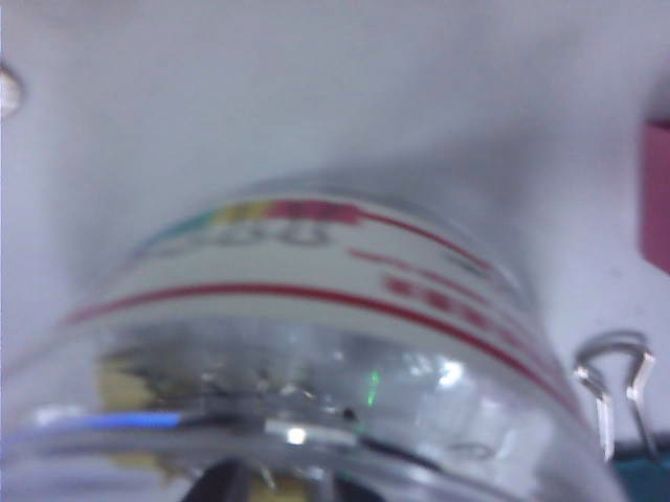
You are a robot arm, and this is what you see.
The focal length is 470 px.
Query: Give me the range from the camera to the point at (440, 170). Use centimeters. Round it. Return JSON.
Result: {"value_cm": 9}
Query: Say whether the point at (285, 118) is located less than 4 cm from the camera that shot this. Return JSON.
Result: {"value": false}
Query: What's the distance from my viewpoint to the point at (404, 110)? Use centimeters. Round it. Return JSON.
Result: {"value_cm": 8}
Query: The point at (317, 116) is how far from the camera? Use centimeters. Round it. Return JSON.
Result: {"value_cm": 8}
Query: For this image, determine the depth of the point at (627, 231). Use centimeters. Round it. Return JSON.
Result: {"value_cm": 9}
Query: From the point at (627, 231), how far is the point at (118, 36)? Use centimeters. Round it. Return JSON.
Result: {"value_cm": 10}
